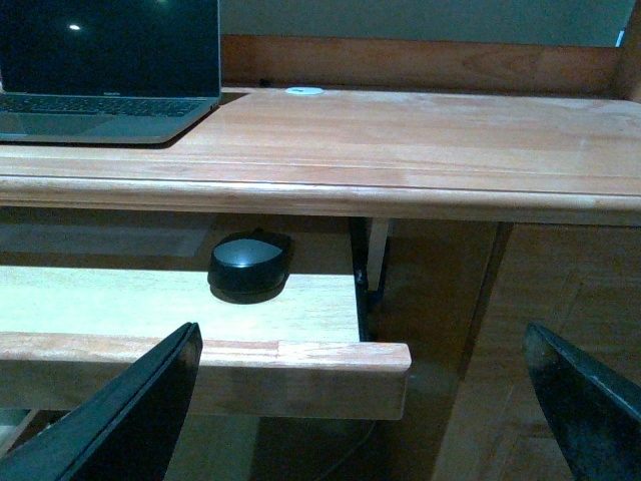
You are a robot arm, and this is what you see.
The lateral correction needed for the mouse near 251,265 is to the left.
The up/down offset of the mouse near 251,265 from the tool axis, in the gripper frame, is 9 centimetres down.
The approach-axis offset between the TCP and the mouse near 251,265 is 17 centimetres.
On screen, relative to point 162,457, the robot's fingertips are higher.
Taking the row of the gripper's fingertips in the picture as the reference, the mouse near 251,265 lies above it.
